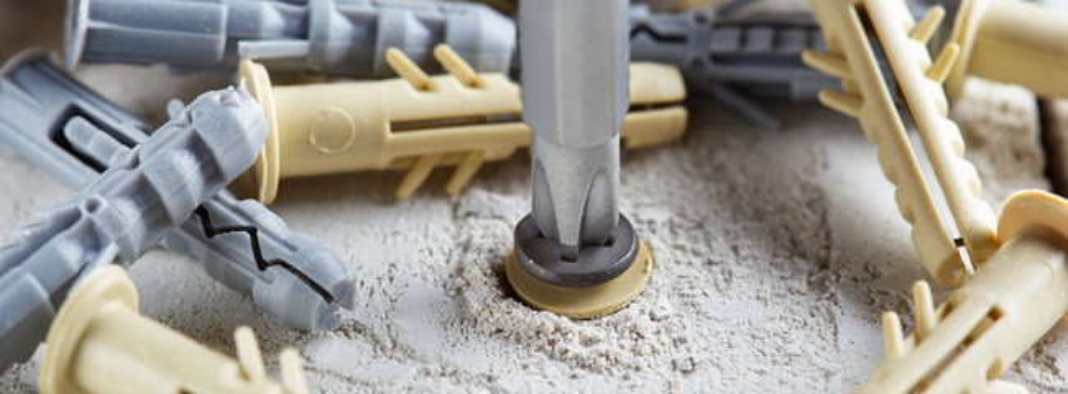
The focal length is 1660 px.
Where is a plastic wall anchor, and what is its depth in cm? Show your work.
Location: (423, 122)
Edges: (268, 135), (682, 105)
Span in pixels = √((682 − 268)² + (135 − 105)²) = 415 px
Physical span ≈ 2.7 cm
Depth = focal length × physical span / span in pixels = 1660 × 2.7 / 415 = 10.8 cm
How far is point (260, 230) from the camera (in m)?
0.10
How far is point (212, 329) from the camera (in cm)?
10.0
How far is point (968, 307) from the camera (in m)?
0.09
